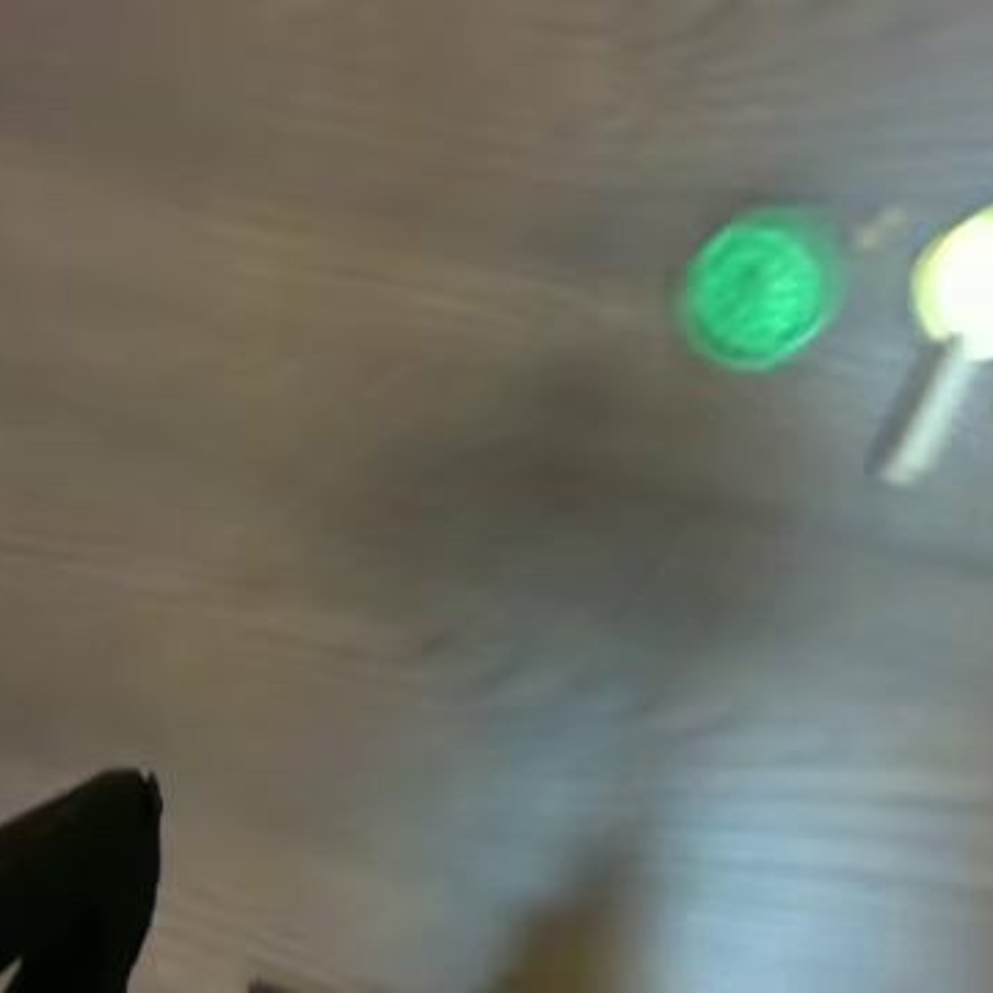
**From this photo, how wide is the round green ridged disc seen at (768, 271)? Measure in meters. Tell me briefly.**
The real-world width of the round green ridged disc seen at (768, 271) is close to 0.066m.

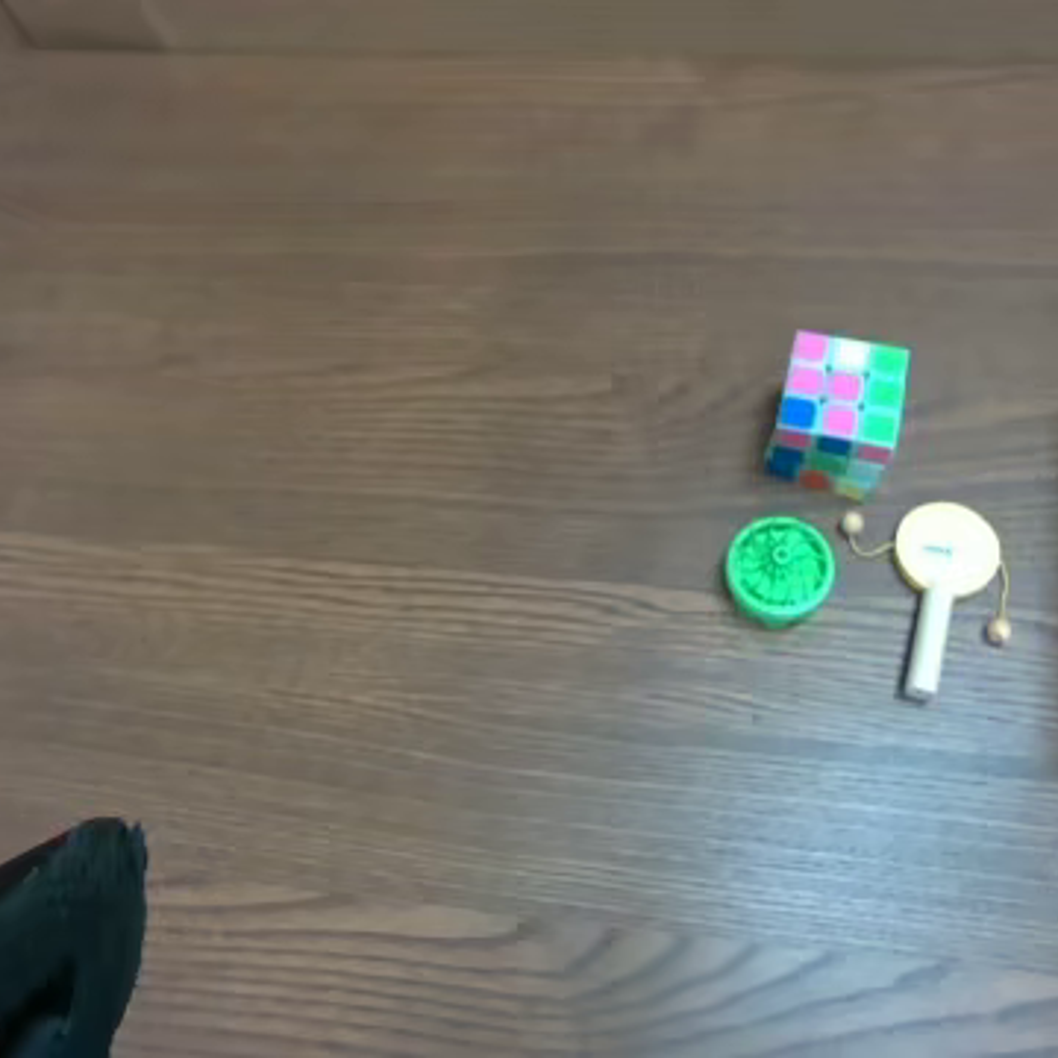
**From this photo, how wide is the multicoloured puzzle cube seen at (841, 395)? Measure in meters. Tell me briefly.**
The real-world width of the multicoloured puzzle cube seen at (841, 395) is close to 0.055m.

